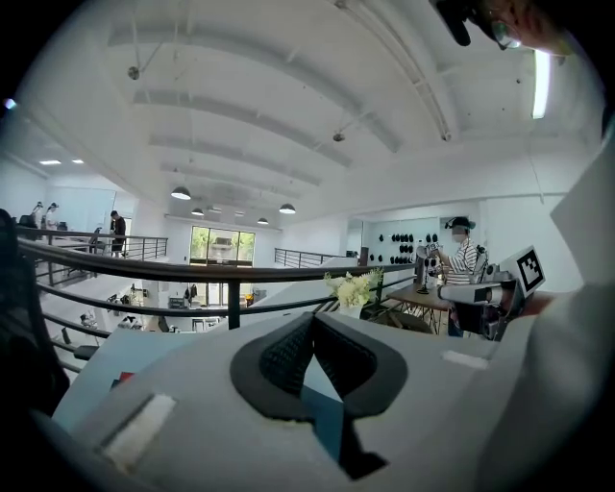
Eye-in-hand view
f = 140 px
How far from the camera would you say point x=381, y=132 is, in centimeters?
243.0 centimeters
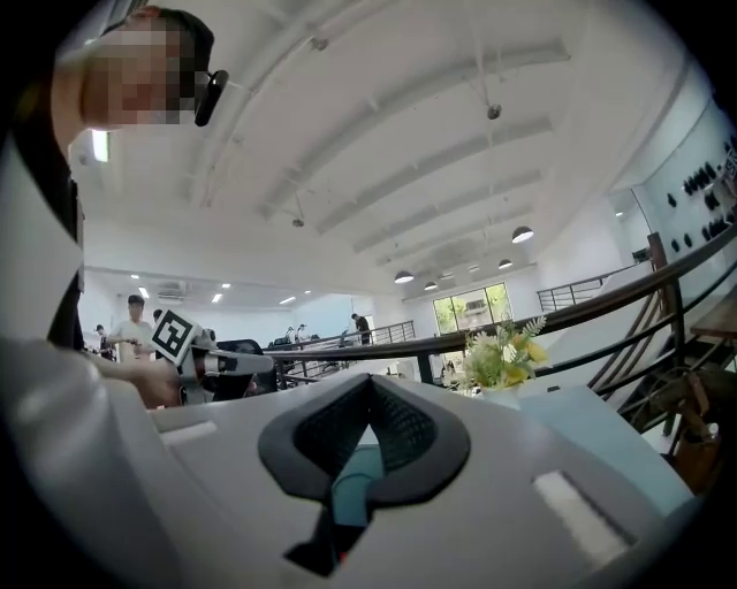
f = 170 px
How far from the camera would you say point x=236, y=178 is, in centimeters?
211.7 centimeters
